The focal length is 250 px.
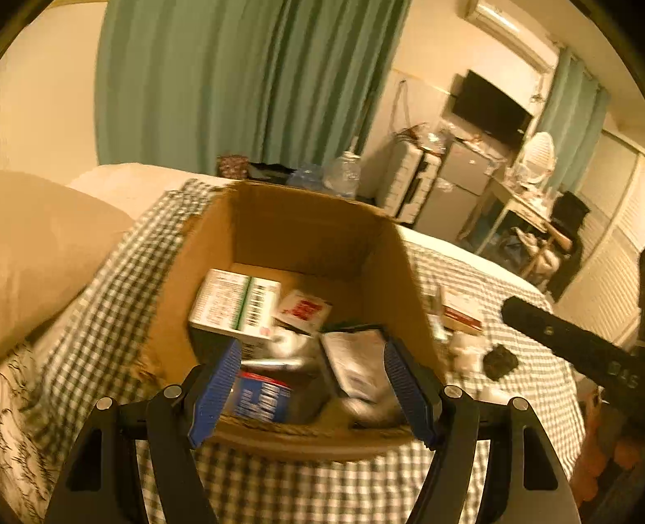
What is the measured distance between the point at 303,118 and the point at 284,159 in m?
0.41

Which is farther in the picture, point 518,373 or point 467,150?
point 467,150

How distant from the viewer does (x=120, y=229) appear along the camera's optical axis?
1.071ft

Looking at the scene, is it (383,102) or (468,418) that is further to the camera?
(383,102)

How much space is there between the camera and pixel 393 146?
1838 mm

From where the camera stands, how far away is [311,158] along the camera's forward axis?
2.06 metres

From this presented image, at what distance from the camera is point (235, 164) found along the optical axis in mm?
1617

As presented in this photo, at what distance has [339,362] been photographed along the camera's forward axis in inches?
8.69

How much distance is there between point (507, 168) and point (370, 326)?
2.16m

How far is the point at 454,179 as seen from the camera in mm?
1561

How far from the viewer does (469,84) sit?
1.34 meters

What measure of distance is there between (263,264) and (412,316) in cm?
24.3

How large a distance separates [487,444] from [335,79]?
2.18 meters

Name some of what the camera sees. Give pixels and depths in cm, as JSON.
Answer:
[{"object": "printed pouch", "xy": [354, 364], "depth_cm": 22.1}, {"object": "open cardboard box", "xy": [305, 228], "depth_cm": 34.3}, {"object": "blue-labelled bottle", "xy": [259, 398], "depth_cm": 20.3}]

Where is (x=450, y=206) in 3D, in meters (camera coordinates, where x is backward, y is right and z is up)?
(-1.697, 0.957, 0.422)

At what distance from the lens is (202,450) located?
0.19 meters

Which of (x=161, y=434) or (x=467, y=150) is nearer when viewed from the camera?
(x=161, y=434)

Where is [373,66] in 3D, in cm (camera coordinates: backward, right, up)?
(-148.1, 40.2, 149.0)
